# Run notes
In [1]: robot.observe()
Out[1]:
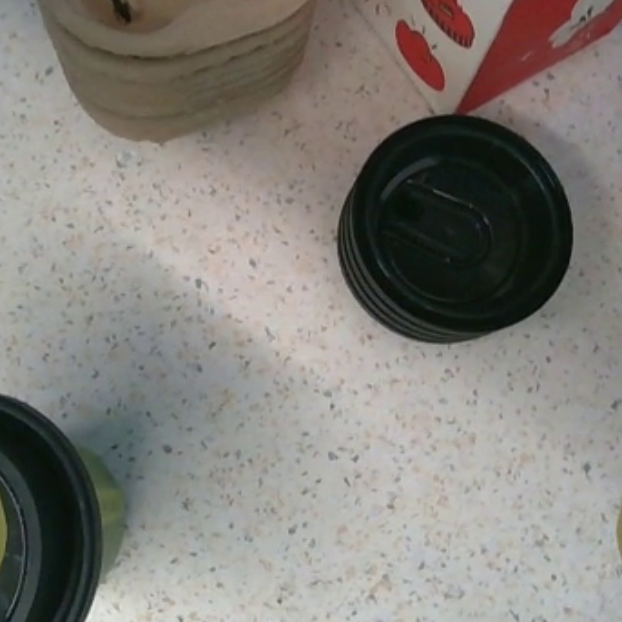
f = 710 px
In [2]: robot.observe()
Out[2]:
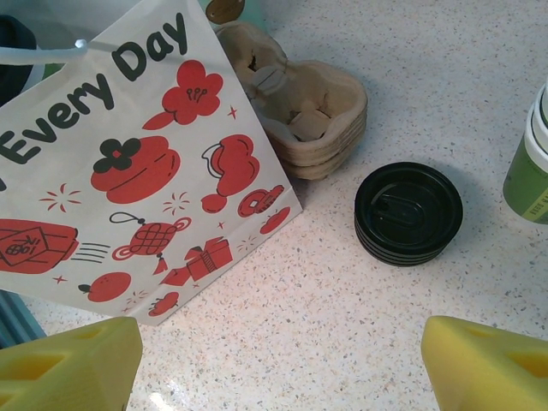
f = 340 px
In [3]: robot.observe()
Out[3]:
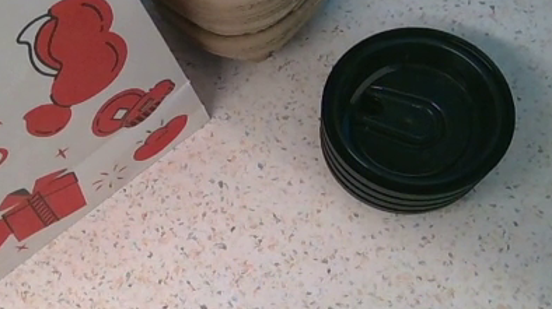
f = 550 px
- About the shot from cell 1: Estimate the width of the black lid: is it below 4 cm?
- No.
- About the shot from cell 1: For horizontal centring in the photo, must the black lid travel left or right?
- Left.
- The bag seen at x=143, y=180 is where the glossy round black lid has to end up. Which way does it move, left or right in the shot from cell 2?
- Left.
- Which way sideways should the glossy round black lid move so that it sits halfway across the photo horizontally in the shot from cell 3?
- Left.
